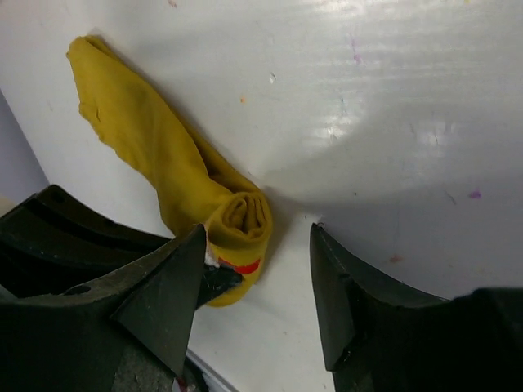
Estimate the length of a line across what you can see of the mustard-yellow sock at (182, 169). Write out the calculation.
Physical span: about 18.4 cm
Endpoints: (91, 35), (257, 279)
Apparent span = sqrt((257 - 91)^2 + (279 - 35)^2) = 295 px
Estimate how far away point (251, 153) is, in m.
0.153
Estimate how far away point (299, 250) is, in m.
0.161
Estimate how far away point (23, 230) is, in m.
0.153
